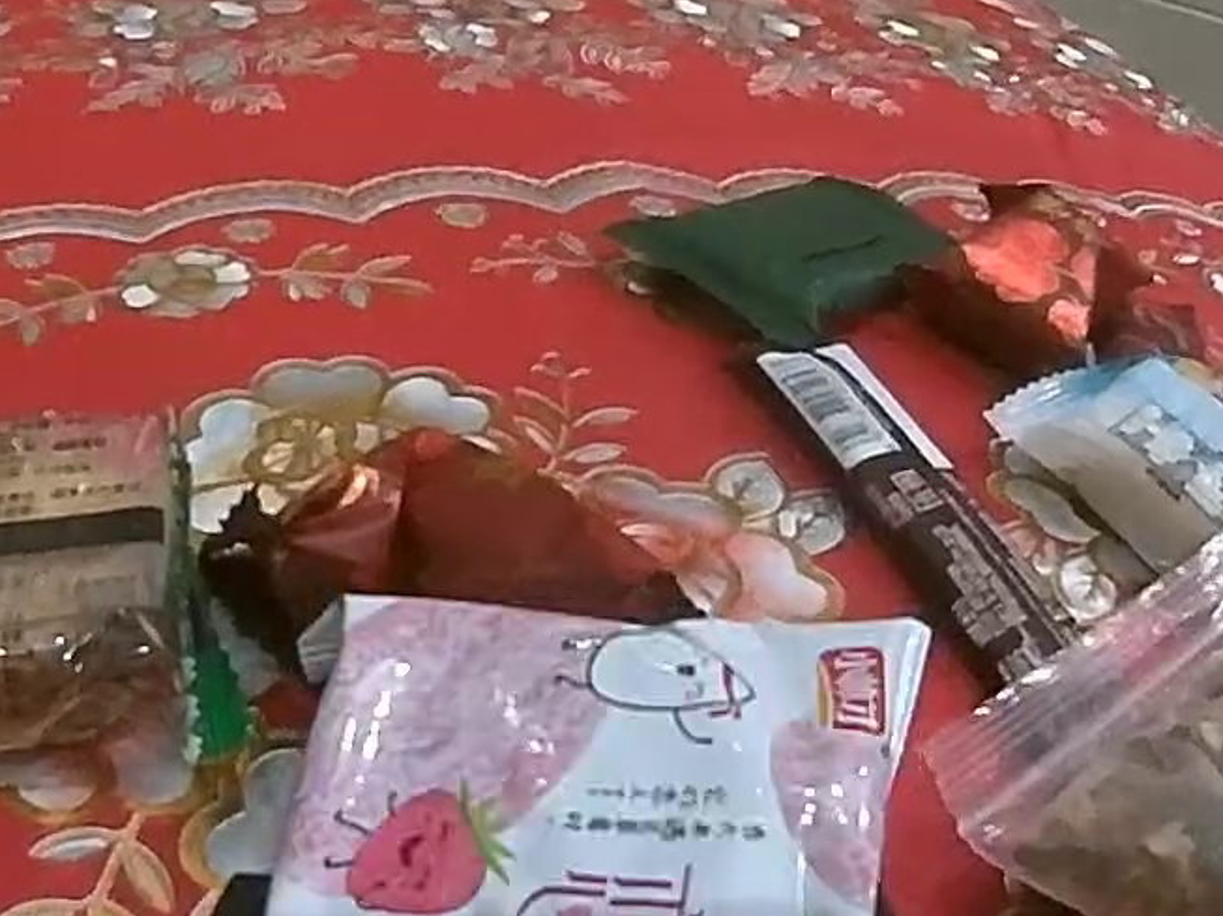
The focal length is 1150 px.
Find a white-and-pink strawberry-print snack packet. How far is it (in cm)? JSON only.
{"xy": [577, 864], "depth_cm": 10.4}
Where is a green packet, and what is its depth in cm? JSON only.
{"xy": [806, 255], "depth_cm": 24.6}
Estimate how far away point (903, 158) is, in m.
0.325
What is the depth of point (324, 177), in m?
0.264
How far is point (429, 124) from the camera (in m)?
0.292
